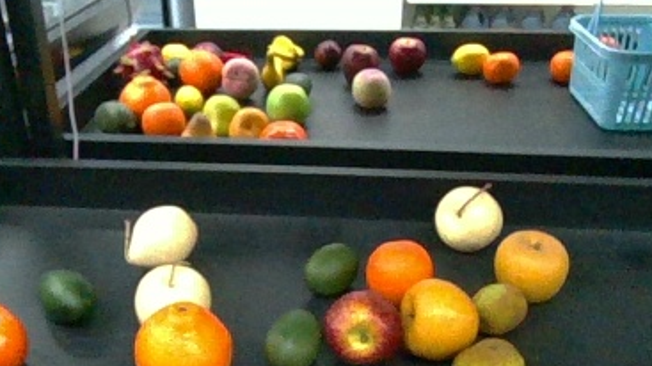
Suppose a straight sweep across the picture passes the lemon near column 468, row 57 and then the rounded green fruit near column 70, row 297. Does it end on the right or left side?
Left.
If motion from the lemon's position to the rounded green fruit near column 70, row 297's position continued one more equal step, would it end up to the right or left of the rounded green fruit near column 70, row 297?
Left.
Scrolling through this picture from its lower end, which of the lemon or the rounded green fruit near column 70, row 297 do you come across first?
The rounded green fruit.
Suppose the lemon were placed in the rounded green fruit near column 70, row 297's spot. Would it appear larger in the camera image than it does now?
Yes.
